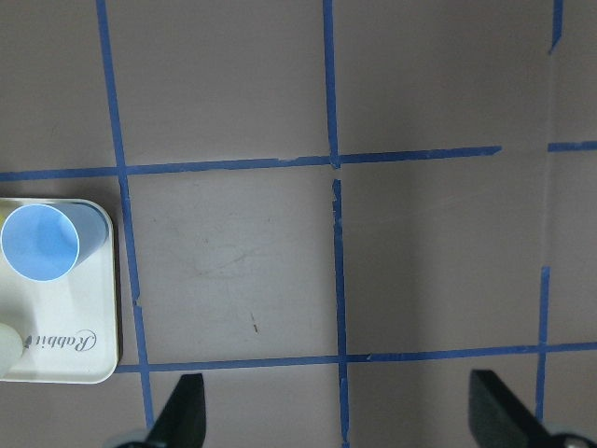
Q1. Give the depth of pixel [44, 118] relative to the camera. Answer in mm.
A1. 475

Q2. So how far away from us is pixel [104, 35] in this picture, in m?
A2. 0.461

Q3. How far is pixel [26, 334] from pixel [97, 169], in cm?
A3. 21.9

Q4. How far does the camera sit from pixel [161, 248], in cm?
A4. 49.9

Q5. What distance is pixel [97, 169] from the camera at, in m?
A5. 0.484

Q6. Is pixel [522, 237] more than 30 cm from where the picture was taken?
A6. Yes

